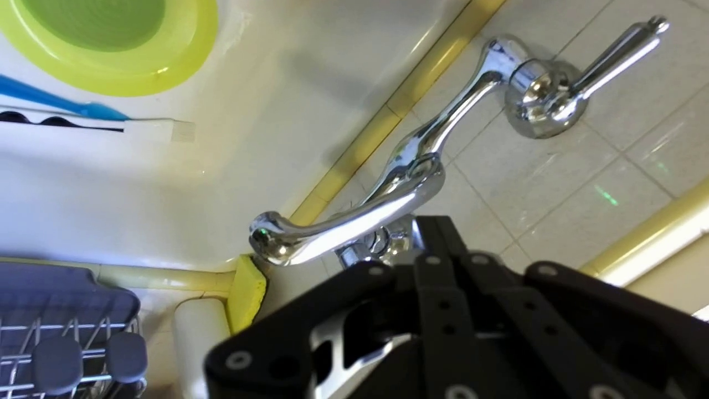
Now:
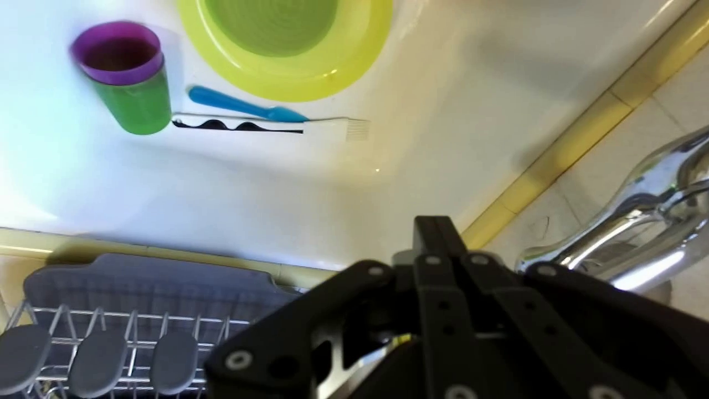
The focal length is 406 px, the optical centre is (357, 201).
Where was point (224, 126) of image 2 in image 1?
[25, 119]
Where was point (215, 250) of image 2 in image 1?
[16, 253]
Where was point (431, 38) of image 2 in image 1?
[252, 53]
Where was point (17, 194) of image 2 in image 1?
out of view
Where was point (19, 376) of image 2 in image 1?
out of view
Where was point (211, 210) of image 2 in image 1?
[10, 210]
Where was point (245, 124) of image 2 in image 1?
[53, 119]
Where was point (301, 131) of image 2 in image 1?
[121, 129]
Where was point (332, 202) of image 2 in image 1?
[157, 203]
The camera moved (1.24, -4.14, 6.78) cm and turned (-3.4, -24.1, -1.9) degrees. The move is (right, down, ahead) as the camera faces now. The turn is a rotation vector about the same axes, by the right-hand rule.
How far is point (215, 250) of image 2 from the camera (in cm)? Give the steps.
Same point in image 1: (16, 253)
Lens distortion: small
Corrected for the turn = (16, 253) rotated by (3.4, 24.1, 1.9) degrees = (241, 214)
Disparity in y = 214 − 250 = -36 px
Pixels from centre = 214 − 201 = 13 px
Depth = (focal length × move down − pixels from centre × move ahead) ÷ disparity = (406 × (-4.14) − 13 × 6.78) ÷ (-36) = (-1680.84 − 88.14) ÷ (-36) = -1768.98 ÷ (-36) = 49.1 cm
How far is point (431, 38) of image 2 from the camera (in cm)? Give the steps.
Same point in image 1: (252, 53)
Lens distortion: small
Corrected for the turn = (252, 53) rotated by (3.4, 24.1, 1.9) degrees = (431, 27)
Disparity in y = 27 − 38 = -11 px
Pixels from centre = 27 − 201 = -174 px
Depth = (focal length × move down − pixels from centre × move ahead) ÷ disparity = (406 × (-4.14) − (-174) × 6.78) ÷ (-11) = (-1680.84 − (-1179.72)) ÷ (-11) = -501.12 ÷ (-11) = 45.6 cm
